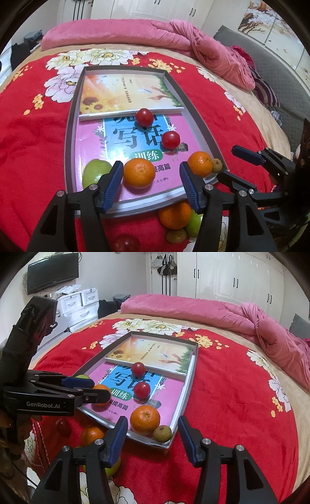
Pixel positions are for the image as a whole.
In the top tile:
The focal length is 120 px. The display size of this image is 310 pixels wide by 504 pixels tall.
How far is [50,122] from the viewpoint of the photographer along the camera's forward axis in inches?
5.79

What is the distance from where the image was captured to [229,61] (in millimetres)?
473

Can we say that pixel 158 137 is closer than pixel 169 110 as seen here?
Yes

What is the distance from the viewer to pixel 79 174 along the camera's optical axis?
0.13 metres

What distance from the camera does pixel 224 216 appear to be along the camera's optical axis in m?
0.14

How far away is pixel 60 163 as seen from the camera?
0.13 metres

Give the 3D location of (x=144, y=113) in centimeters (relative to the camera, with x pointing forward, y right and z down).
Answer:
(18.6, -1.3, -3.0)

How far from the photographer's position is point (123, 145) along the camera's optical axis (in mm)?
172

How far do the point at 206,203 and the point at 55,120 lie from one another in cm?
22.8

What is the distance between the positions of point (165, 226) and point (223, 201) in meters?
0.09

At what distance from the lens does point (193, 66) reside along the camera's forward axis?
448 mm

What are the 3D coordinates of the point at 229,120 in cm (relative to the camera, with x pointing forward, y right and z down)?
(29.3, 22.1, -3.5)

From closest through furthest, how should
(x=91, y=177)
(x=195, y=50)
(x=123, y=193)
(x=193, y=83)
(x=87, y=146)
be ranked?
(x=91, y=177)
(x=123, y=193)
(x=87, y=146)
(x=193, y=83)
(x=195, y=50)

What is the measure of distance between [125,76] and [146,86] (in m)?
0.06

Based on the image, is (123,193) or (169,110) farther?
(169,110)

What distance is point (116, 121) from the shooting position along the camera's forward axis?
19.3 centimetres

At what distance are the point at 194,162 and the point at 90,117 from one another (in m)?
0.17
